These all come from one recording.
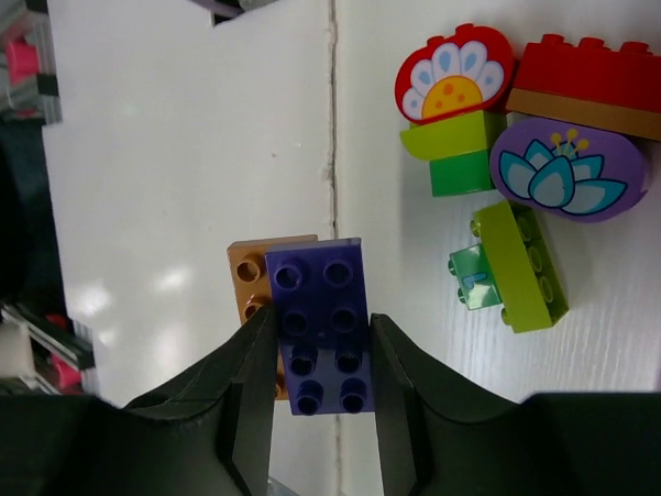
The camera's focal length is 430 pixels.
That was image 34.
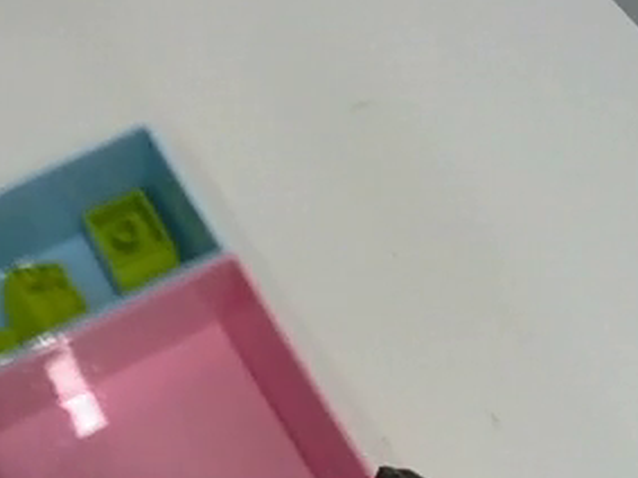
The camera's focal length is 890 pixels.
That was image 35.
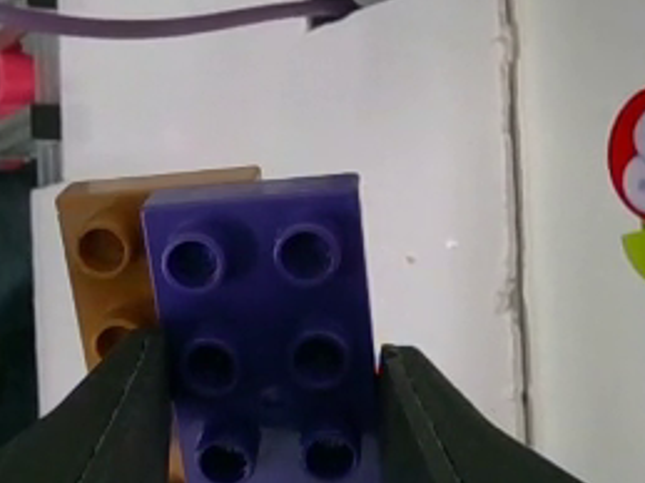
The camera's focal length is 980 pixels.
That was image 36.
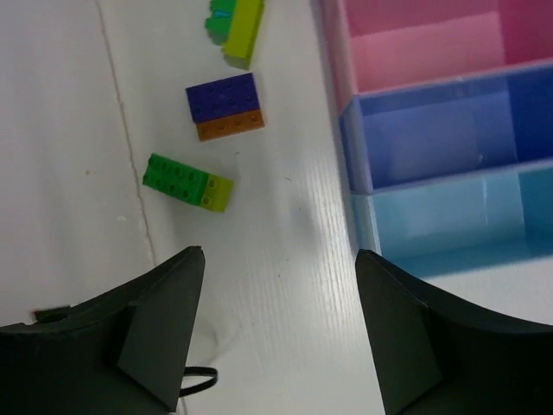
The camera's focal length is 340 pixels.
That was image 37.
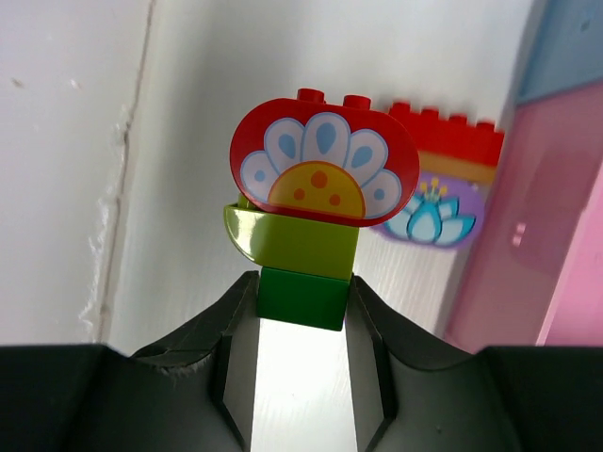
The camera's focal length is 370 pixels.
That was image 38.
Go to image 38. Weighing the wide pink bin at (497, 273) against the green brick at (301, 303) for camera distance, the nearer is the green brick.
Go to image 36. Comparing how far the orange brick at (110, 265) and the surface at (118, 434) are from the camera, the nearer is the surface at (118, 434).
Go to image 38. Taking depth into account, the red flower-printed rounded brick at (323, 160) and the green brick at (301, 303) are 2 in apart.
